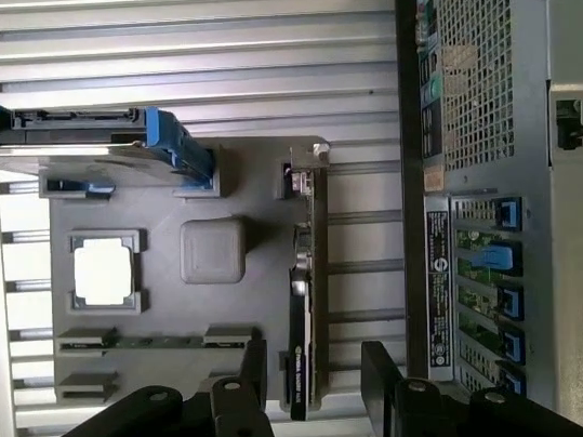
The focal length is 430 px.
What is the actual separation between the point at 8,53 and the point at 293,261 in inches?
11.17

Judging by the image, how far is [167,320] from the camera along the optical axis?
333 millimetres

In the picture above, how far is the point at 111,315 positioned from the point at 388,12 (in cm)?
32.3

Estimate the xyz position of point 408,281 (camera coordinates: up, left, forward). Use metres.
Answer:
(-0.048, -0.089, 0.325)

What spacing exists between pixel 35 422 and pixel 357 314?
10.93 inches

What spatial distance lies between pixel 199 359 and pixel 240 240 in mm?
173

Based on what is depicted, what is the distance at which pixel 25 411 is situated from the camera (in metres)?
0.338

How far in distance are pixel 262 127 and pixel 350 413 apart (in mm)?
241

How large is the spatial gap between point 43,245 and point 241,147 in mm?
177

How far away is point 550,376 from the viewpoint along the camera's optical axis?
174mm

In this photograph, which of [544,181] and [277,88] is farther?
[277,88]

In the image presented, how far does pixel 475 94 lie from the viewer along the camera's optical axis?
0.774 feet

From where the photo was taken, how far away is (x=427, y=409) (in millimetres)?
94

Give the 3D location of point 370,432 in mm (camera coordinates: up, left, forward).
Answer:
(-173, -64, 341)

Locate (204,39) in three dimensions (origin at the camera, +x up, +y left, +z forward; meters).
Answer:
(0.143, 0.069, 0.338)

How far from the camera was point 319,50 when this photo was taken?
1.111 feet

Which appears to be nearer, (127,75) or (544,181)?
(544,181)

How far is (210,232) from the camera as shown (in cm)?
19.2

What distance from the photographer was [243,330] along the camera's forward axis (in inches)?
12.88

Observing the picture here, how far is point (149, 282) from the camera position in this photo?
1.088ft
